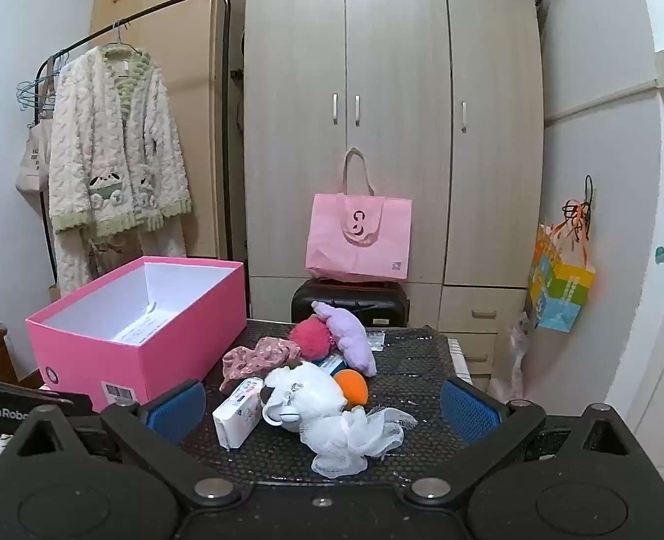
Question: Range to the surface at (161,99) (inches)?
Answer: 44.5 in

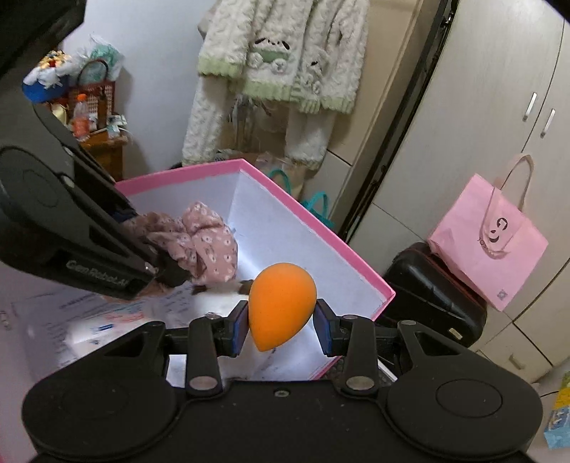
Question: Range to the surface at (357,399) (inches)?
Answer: 2.0 in

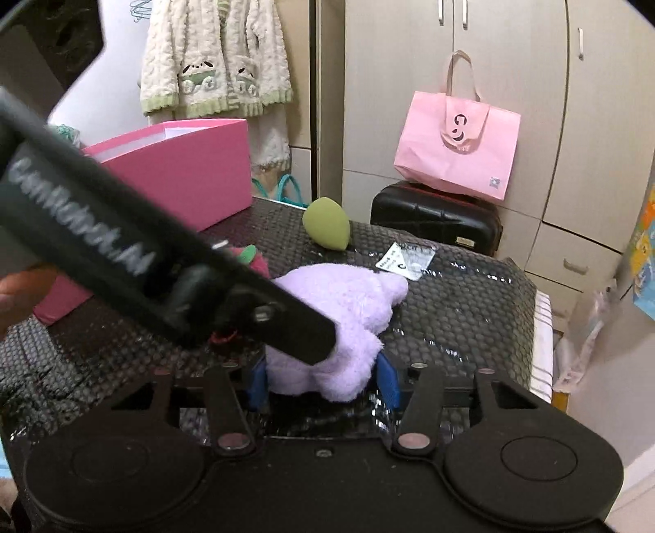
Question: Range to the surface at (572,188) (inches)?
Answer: 25.4 in

